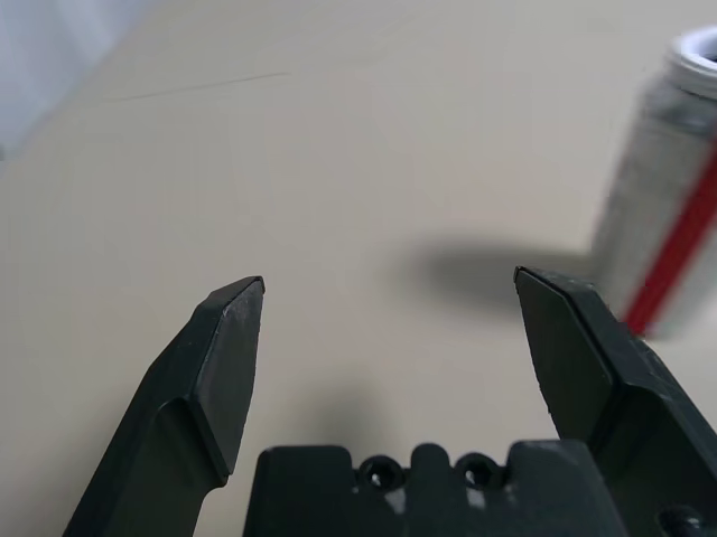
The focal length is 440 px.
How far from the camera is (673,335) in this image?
18.6 cm

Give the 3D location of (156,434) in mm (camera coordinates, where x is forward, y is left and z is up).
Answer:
(72, 33, -27)

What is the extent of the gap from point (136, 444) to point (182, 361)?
0.059 feet

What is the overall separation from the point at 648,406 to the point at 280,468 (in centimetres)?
6.0

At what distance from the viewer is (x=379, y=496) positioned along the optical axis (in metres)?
0.059

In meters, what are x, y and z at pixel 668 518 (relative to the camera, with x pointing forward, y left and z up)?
(0.059, -0.041, -0.033)

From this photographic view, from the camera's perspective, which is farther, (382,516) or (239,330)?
(239,330)

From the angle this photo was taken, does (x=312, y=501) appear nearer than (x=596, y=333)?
Yes

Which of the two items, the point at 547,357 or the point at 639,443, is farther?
the point at 547,357

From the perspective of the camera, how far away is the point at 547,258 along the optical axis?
0.715 ft

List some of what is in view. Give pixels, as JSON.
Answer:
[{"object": "bottle", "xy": [667, 190]}]

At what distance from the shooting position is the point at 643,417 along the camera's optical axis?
0.243 ft

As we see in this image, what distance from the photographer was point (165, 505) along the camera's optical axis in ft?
0.240

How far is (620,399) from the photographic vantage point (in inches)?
2.99

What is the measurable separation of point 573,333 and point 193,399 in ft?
0.247

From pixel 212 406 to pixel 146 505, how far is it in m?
0.019

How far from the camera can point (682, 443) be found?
0.066m

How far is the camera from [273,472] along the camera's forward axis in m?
0.063
